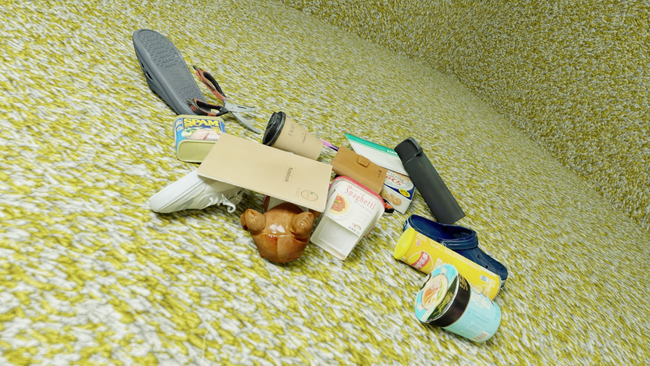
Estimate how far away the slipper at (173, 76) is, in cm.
105.8
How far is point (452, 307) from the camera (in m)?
0.771
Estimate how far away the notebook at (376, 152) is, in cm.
127.2
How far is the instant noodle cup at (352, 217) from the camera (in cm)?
88.4
